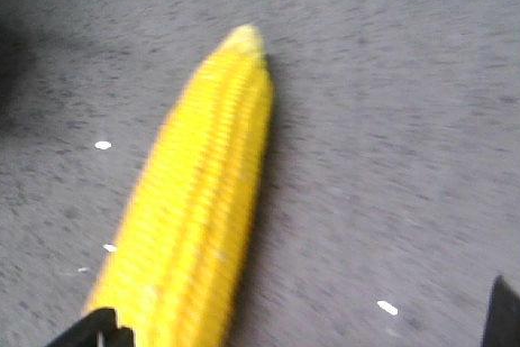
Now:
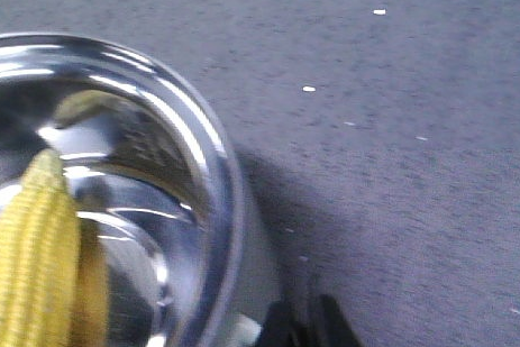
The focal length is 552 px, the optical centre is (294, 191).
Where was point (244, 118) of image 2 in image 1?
out of view
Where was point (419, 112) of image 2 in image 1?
out of view
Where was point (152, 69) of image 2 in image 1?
out of view
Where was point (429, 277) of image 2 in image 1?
out of view
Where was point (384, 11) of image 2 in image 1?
out of view
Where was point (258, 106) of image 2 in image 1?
out of view
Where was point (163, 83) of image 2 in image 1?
out of view
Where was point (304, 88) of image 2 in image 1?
out of view
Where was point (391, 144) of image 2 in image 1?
out of view
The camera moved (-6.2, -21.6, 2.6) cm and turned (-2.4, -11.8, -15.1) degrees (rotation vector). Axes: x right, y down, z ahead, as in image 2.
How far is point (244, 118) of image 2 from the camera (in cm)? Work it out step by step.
Match in image 1: out of view, so can't triangulate
Depth by eye ≈ 41.1 cm
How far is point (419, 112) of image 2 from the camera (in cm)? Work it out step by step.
Match in image 1: out of view, so can't triangulate
Depth by eye ≈ 40.3 cm
